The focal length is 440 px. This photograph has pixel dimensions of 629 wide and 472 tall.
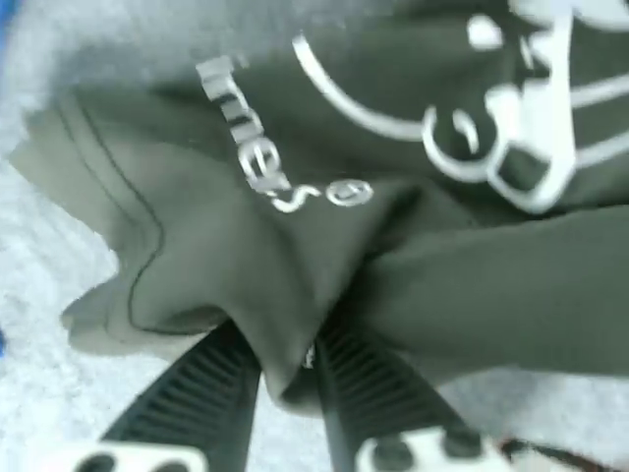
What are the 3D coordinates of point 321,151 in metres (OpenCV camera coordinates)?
(0.003, -0.028, 0.144)

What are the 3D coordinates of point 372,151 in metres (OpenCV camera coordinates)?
(0.019, -0.028, 0.144)

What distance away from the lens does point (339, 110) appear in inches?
5.45

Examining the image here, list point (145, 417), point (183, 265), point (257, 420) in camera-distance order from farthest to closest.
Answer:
point (257, 420) > point (183, 265) > point (145, 417)

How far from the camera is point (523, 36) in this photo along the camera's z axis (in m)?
0.131

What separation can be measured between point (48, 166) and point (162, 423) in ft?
0.345

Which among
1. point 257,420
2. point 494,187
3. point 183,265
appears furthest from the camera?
point 257,420

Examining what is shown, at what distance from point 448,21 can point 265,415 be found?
0.182 meters

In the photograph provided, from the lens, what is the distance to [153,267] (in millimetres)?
129

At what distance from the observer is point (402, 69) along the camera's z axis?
0.436ft

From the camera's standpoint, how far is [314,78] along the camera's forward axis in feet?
0.444

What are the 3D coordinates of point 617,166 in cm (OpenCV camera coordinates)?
(9.8, -2.3, 14.3)

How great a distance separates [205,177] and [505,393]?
0.173 m

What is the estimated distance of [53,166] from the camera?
147mm

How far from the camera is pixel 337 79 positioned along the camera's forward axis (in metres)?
0.135

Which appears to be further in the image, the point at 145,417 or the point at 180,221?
the point at 180,221

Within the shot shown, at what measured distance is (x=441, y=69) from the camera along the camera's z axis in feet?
0.437

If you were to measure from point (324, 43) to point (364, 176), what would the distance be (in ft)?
0.136

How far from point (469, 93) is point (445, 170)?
0.97 inches

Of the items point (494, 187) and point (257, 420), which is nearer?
point (494, 187)

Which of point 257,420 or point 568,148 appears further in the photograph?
point 257,420

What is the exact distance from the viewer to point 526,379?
0.687ft

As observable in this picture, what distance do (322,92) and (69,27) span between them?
0.090 metres
